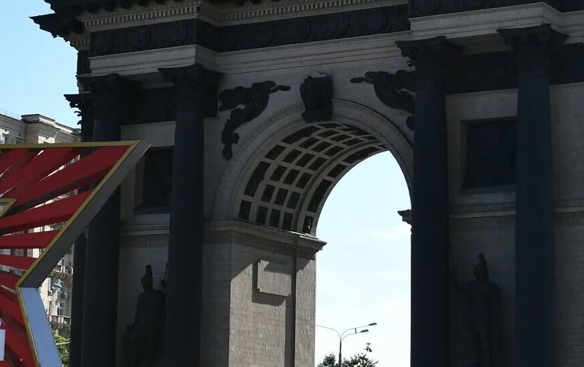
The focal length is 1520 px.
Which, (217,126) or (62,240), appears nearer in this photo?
(62,240)

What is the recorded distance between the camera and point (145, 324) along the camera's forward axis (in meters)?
54.7

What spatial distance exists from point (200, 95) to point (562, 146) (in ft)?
43.7

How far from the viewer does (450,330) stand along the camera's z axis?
50207 mm

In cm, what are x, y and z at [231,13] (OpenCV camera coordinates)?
(-224, -627, 5615)

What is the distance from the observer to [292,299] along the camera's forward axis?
5816cm

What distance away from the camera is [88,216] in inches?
1505

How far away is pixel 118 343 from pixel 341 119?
11764 mm

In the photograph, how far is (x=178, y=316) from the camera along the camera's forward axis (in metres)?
53.4

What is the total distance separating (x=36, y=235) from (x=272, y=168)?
1834 centimetres

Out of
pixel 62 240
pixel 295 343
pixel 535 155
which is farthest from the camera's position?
pixel 295 343

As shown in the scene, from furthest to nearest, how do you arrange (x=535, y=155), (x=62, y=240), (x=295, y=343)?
(x=295, y=343) > (x=535, y=155) > (x=62, y=240)

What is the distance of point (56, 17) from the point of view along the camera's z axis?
194 feet

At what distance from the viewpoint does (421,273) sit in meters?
49.5

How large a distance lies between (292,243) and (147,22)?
1004 cm

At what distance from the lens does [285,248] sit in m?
58.1

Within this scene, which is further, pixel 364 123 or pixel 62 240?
pixel 364 123

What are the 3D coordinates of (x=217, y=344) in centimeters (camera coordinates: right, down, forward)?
(-267, 574, 5446)

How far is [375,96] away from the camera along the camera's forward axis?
53.3 meters

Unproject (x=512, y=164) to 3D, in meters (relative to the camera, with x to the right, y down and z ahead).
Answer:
(7.29, -0.63, 50.65)

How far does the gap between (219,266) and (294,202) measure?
17.2ft

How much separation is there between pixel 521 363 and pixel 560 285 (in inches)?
134
